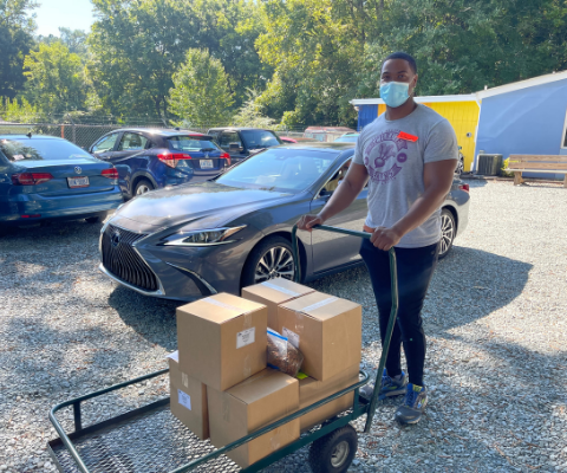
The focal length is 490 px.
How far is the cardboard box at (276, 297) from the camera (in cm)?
243.4
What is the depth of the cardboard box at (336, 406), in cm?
223.8
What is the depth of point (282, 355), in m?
2.176
